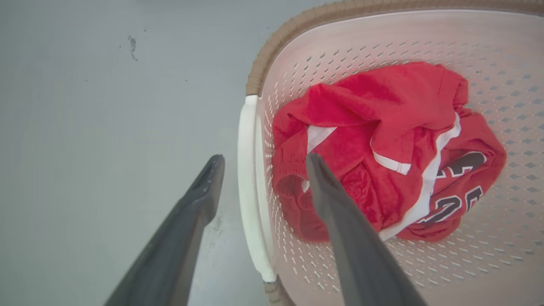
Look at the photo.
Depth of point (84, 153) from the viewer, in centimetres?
31.2 cm.
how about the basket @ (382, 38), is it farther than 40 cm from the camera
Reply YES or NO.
NO.
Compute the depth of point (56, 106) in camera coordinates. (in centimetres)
31.7 cm.
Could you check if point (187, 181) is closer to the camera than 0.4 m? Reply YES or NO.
YES.
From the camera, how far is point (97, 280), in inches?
11.9 in.
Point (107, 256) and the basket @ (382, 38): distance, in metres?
0.450 m.
